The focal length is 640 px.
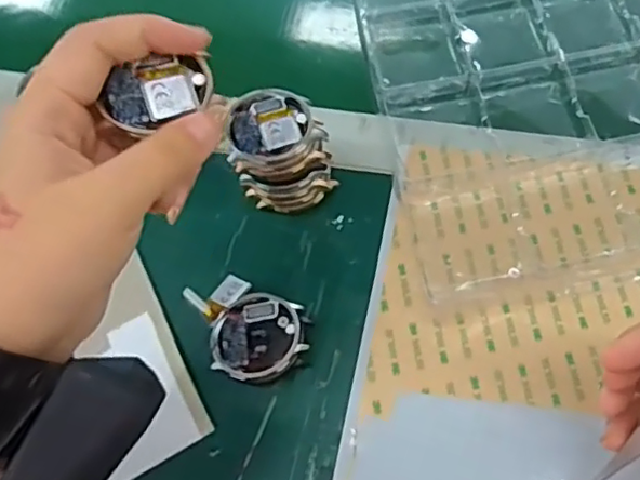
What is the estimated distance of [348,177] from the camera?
1.298 ft

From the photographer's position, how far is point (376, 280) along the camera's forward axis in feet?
1.193

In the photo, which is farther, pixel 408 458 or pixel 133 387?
pixel 408 458

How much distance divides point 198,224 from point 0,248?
0.154 meters

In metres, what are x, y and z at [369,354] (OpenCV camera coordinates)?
(0.029, 0.061, 0.347)

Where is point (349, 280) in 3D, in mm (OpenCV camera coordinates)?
(20, 23, 369)

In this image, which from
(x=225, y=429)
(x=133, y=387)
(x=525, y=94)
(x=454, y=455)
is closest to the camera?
(x=133, y=387)

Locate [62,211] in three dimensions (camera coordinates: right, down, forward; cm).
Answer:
(-8.5, -1.0, 25.0)

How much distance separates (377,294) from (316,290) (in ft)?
0.116

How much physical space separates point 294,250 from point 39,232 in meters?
0.157

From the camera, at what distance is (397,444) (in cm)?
32.4

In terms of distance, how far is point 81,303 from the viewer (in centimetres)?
27.0

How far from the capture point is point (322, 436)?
1.105 ft

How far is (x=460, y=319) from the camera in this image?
34.2 centimetres

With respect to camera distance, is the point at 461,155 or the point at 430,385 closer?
the point at 430,385

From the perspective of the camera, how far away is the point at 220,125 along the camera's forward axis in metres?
0.272

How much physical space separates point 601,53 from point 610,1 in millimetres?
50

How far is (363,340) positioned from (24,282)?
6.40 inches

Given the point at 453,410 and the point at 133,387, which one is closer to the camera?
the point at 133,387

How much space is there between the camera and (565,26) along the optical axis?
0.410m

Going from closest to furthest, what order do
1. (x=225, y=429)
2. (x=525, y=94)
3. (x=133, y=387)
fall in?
(x=133, y=387), (x=225, y=429), (x=525, y=94)

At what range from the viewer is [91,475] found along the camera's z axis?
0.877 ft

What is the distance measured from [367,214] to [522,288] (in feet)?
0.337
